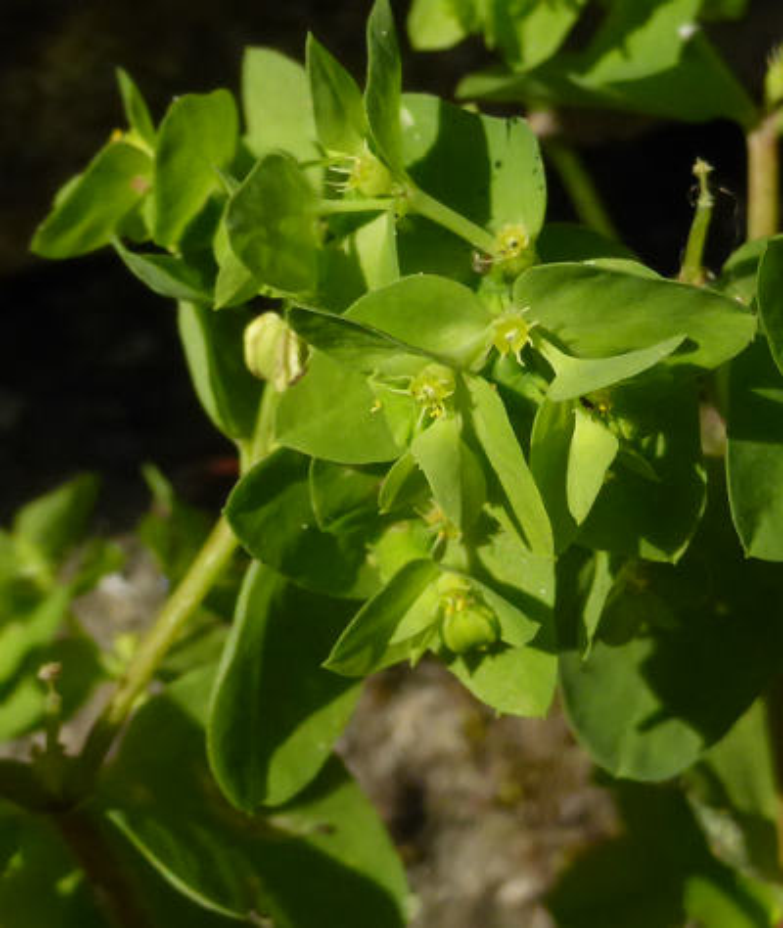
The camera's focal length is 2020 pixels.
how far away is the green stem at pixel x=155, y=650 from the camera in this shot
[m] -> About 0.097 metres.
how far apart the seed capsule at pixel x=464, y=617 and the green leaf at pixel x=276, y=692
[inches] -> Straight line: 0.4 inches.
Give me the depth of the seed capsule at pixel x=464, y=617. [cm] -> 8.5 centimetres or so.
